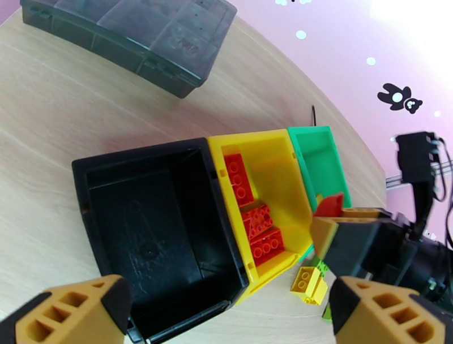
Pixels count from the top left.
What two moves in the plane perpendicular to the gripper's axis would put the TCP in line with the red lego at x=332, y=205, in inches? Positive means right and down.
+4.0, +1.7
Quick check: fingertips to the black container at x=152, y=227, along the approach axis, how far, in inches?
5.2
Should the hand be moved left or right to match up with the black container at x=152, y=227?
left
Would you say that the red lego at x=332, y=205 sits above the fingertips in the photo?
yes
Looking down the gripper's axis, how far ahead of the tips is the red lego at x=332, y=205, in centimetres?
12.4
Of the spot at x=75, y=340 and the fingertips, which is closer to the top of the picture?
the fingertips
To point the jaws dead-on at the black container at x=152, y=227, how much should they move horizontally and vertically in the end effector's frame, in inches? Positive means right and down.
-3.2, +2.9
